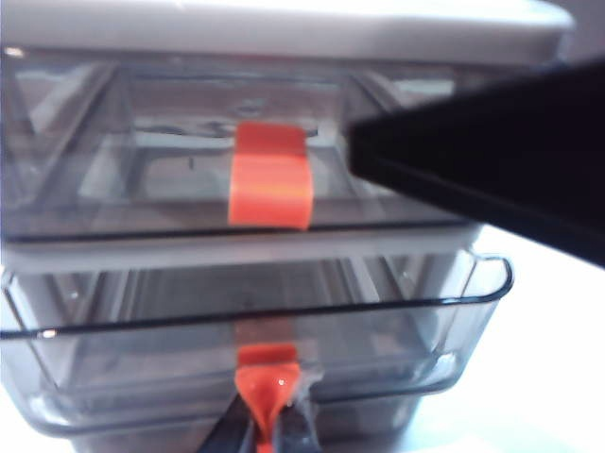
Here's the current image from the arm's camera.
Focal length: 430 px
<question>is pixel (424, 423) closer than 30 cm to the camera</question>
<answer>Yes.</answer>
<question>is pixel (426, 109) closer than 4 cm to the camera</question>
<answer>No.</answer>
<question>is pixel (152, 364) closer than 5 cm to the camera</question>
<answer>No.</answer>
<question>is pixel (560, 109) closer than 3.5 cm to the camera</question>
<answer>No.</answer>
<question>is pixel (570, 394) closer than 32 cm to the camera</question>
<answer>Yes.</answer>
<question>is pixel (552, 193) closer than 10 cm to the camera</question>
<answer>Yes.</answer>
